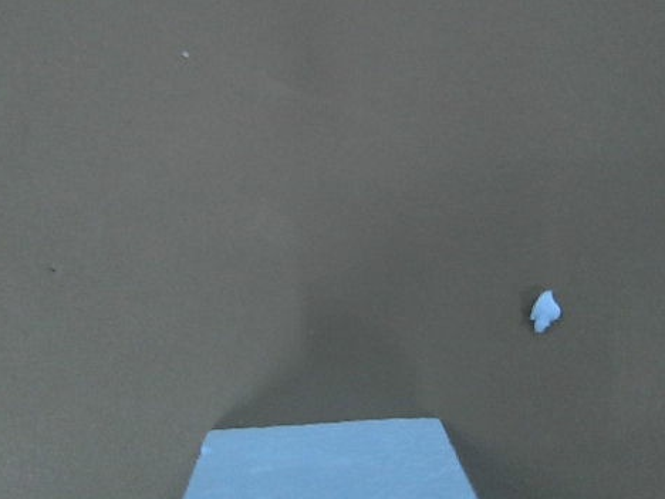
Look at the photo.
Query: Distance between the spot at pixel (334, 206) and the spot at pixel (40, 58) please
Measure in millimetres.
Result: around 80 mm
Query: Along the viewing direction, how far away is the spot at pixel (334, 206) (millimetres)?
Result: around 166 mm
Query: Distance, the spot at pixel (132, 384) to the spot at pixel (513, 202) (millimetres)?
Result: around 107 mm
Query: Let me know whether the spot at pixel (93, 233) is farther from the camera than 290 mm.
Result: no
